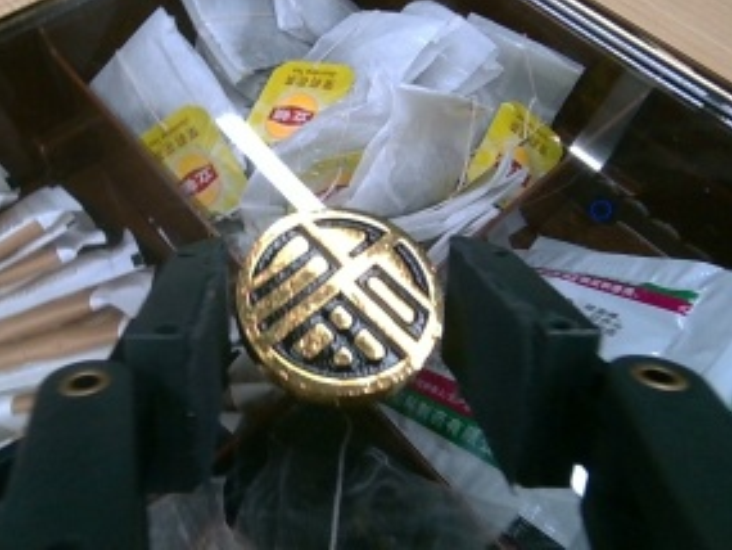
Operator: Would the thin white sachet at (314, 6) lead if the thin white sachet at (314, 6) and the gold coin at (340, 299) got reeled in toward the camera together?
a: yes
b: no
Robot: b: no
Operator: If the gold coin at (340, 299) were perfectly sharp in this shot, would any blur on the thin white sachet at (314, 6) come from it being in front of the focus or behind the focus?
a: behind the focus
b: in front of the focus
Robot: a: behind the focus
